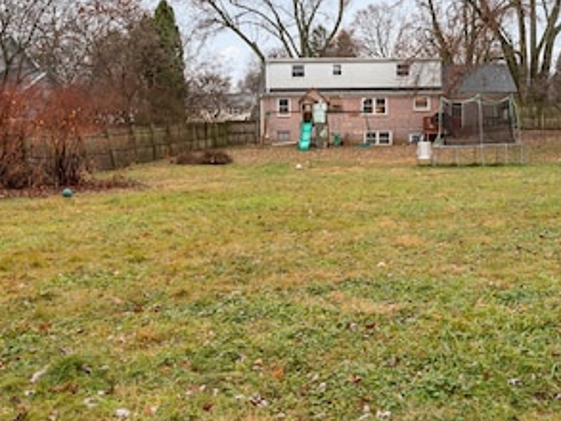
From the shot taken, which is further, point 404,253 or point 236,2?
point 236,2

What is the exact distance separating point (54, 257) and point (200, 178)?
8221 mm

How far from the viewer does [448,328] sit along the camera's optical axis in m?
3.45

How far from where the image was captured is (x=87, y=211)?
8826mm

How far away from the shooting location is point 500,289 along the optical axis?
162 inches

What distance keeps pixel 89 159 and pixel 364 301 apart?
10.6m

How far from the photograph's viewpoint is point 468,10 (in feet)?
74.6

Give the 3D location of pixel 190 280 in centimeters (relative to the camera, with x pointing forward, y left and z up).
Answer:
(493, 65, -52)

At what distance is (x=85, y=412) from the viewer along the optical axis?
2.87 metres

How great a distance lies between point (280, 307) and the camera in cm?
412

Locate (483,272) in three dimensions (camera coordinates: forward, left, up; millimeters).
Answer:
(4609, -1578, -486)

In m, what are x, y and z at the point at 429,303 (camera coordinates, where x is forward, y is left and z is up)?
(3.96, -0.98, -0.61)

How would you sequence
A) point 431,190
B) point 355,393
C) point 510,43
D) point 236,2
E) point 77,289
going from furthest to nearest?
1. point 236,2
2. point 510,43
3. point 431,190
4. point 77,289
5. point 355,393

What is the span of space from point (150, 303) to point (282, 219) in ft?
11.1

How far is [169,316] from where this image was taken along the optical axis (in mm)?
4080

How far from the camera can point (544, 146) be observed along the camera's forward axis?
19.5 m

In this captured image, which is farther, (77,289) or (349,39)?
(349,39)

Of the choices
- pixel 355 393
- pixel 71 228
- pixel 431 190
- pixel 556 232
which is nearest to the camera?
pixel 355 393

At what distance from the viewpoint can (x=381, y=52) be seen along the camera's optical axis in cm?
4056

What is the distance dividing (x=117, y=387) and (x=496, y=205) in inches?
243

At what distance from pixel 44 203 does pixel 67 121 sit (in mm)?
2932

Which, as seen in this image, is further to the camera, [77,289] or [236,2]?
[236,2]

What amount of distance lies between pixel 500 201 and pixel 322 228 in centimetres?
302
